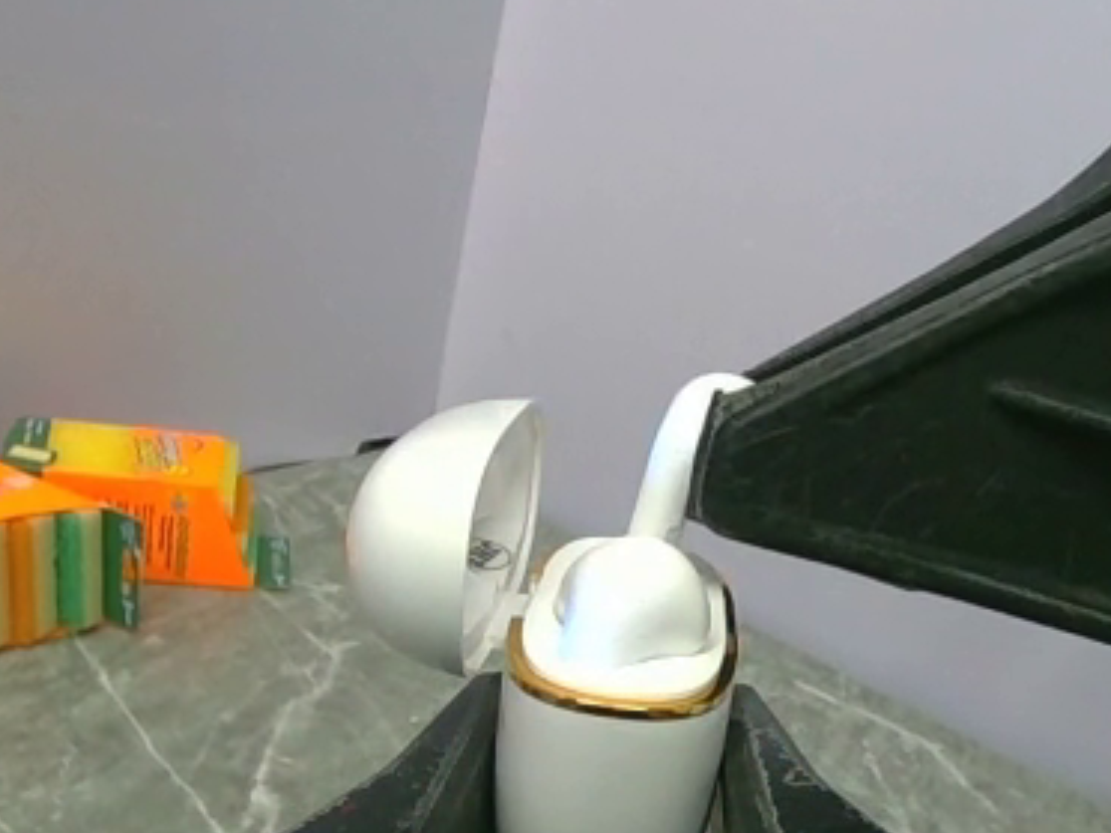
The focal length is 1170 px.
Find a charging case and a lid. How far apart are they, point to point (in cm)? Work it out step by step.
Charging case: pixel (607, 753), depth ≈ 10.6 cm
Lid: pixel (449, 500), depth ≈ 12.8 cm
Gap in the image plane ≈ 3.1 cm
Depth gap = 12.8 − 10.6 = 2.2 cm
Distance = √(gap in the image plane² + depth gap²) = √(3.1² + 2.2²) = 3.8 cm
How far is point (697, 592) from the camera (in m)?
0.115
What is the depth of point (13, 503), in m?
0.580
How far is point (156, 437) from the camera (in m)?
0.701
